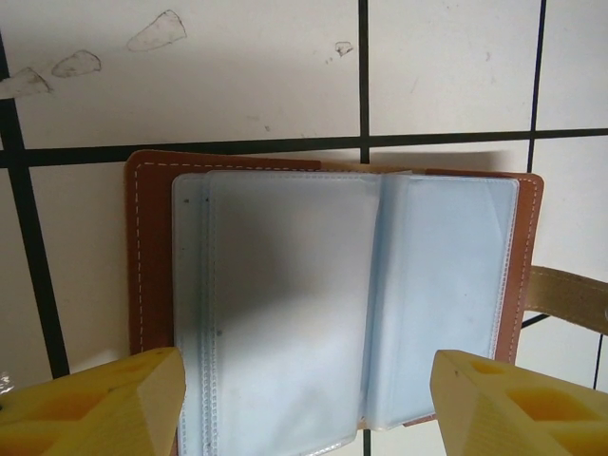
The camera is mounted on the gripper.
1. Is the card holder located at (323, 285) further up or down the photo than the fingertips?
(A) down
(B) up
B
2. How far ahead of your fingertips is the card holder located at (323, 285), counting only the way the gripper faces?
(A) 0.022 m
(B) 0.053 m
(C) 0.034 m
A
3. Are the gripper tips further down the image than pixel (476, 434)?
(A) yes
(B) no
B
